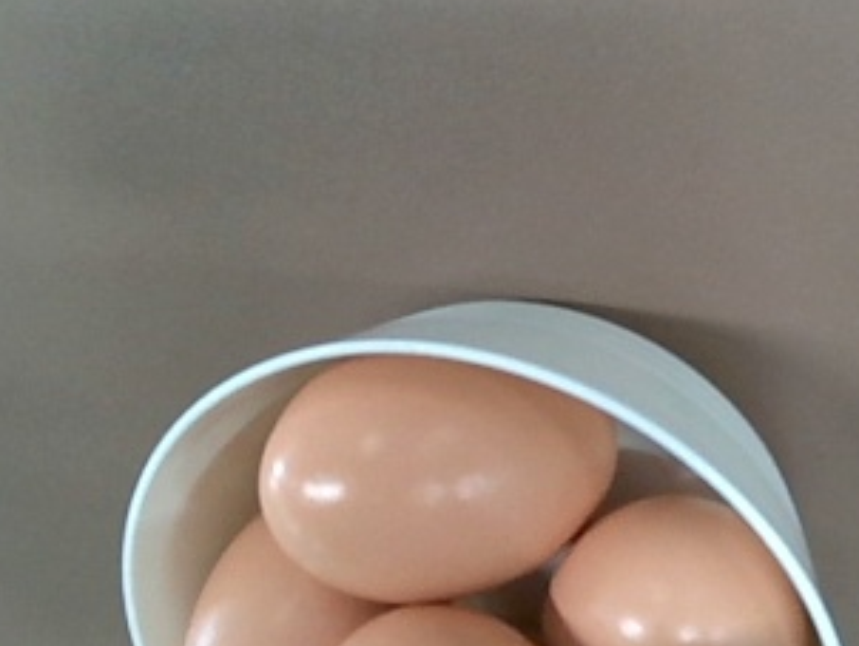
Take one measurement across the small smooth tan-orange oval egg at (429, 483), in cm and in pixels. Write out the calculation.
True size: about 5.0 cm
Edges: (267, 451), (587, 515)
Apparent size = sqrt((587 - 267)^2 + (515 - 451)^2) = 326 px
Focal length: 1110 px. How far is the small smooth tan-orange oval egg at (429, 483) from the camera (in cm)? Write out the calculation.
Distance from the camera = focal length * true size / apparent size = 1110 * 5.0 / 326 = 17.0 cm
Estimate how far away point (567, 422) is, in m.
0.169
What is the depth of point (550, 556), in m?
0.178
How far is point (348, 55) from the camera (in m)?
0.184
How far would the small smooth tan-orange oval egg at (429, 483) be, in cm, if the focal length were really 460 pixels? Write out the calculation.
Distance from the camera = focal length * true size / apparent size = 460 * 5.0 / 326 = 7.1 cm
